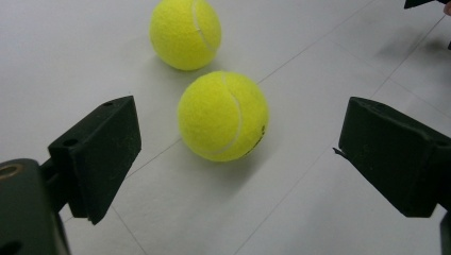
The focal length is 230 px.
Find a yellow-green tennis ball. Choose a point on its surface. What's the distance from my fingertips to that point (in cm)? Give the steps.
Where the fingertips would meet: at (235, 117), depth ≈ 10.8 cm
Yellow-green tennis ball: at (185, 26), depth ≈ 18.7 cm
Forward = object depth - fingertip depth = 18.7 - 10.8 = 7.9 cm
Right of the fingertips ≈ -3.7 cm
Down from the fingertips ≈ -7.8 cm
Total distance = √(forward² + right² + down²) = √(7.9² + (-3.7)² + (-7.8)²) = 11.7 cm
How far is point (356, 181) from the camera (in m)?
0.196
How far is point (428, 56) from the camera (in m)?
0.306
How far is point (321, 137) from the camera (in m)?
0.215
